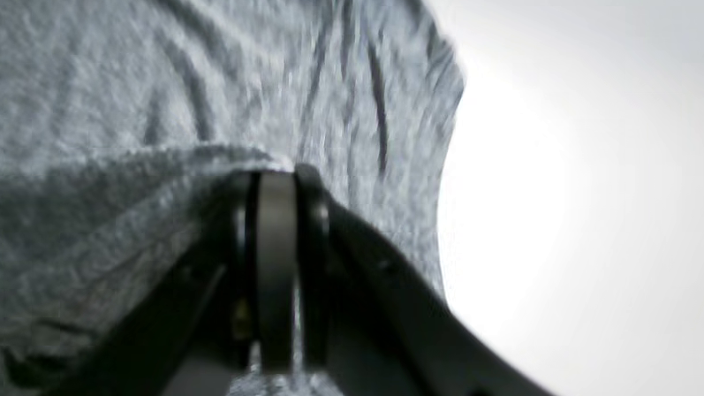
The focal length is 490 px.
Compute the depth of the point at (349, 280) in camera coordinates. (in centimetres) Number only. 8.3
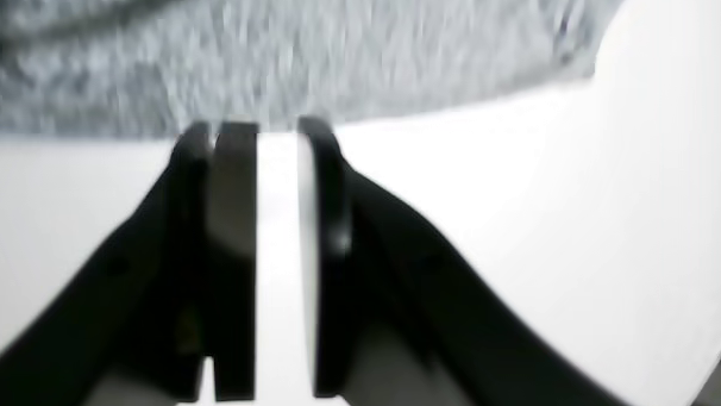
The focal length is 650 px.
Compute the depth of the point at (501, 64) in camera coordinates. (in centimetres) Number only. 30.7
